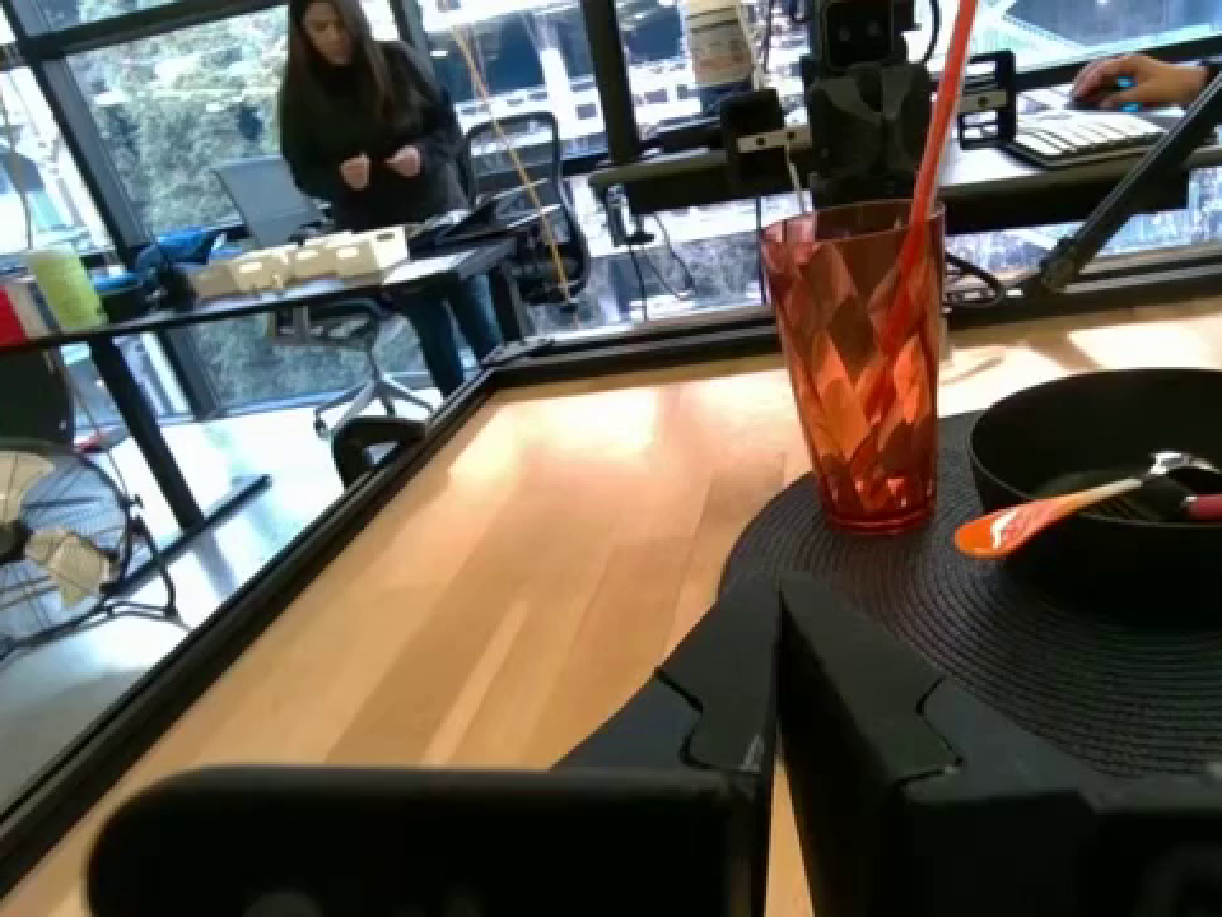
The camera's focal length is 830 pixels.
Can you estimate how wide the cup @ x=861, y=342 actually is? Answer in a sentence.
Measured across, the cup @ x=861, y=342 comes to 7.7 cm.
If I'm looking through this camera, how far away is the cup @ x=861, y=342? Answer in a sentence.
The estimated depth of the cup @ x=861, y=342 from the camera is 40.6 cm.
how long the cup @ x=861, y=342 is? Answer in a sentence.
In real life, the cup @ x=861, y=342 is about 17.9 cm long.
